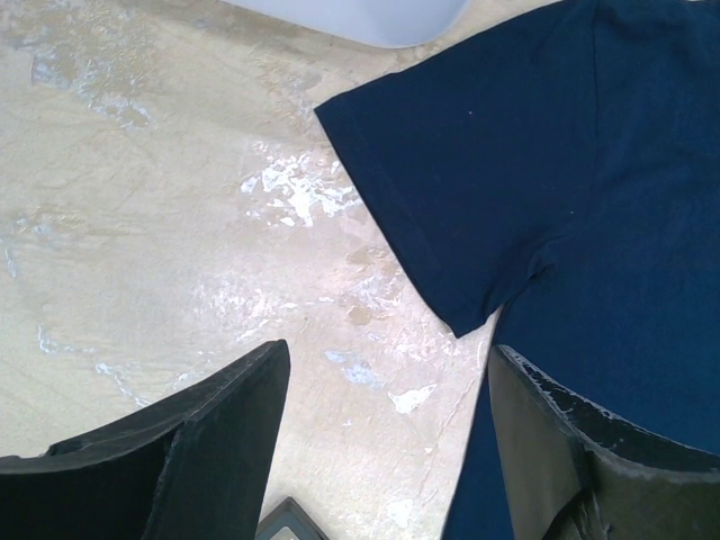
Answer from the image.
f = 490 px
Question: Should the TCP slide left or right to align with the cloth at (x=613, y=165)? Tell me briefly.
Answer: The cloth at (x=613, y=165) lies to the gripper's right.

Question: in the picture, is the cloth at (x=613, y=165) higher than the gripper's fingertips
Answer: Yes.

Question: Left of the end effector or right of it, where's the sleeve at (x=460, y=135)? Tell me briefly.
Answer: Compared with the jaws, the sleeve at (x=460, y=135) is off to the right.

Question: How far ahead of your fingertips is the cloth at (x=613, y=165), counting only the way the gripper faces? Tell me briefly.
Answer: The gripper's remaining advance to be level with the cloth at (x=613, y=165) is 0.205m.

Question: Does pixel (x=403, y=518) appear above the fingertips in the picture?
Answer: No.

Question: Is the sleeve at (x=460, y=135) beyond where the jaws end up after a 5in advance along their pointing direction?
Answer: Yes.

